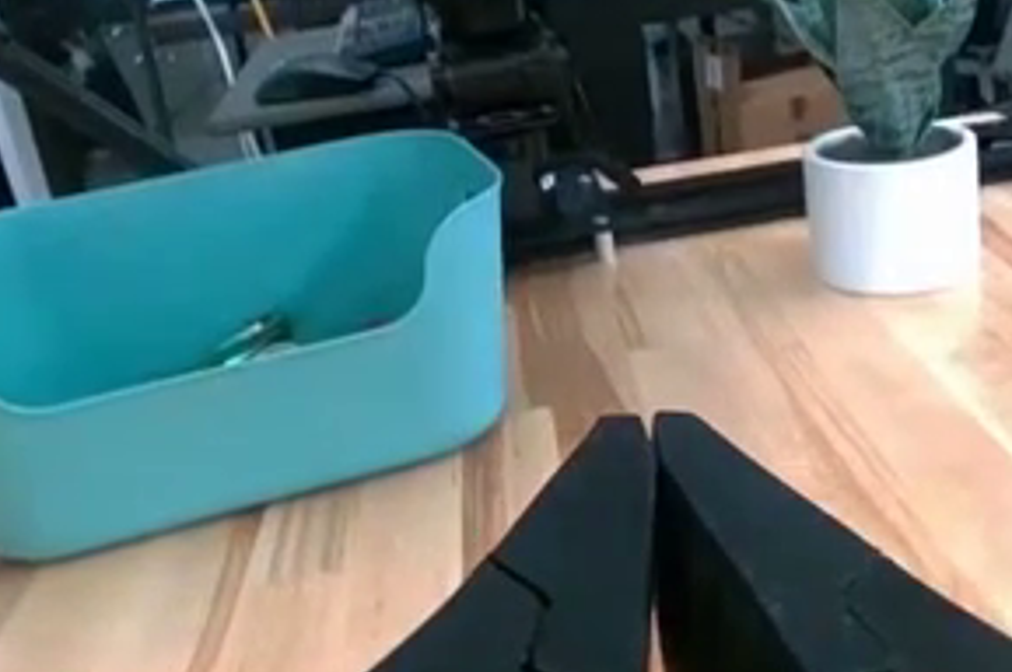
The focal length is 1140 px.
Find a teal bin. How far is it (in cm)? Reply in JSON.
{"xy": [50, 320], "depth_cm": 59.1}
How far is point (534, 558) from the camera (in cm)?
7.4
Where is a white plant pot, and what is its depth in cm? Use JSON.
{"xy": [891, 208], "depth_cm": 60.2}
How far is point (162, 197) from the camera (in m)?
0.599
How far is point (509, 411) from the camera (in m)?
0.556
